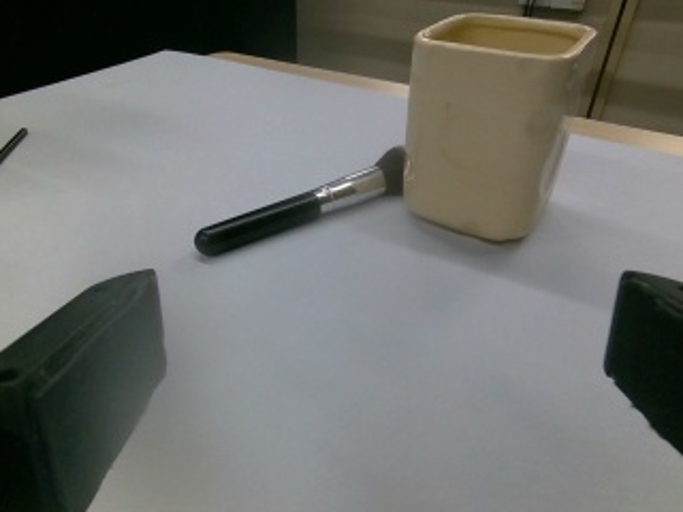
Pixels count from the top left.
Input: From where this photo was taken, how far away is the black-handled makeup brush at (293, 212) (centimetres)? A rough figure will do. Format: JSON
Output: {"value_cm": 29}
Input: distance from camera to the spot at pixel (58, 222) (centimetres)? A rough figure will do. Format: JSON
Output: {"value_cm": 30}
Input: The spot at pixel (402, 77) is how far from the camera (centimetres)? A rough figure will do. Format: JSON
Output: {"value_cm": 162}
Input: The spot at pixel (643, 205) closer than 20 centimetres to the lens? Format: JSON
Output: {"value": false}
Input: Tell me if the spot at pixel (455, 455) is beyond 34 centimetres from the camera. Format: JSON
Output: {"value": false}
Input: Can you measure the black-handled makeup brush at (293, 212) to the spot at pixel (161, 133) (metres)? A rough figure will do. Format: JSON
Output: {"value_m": 0.21}
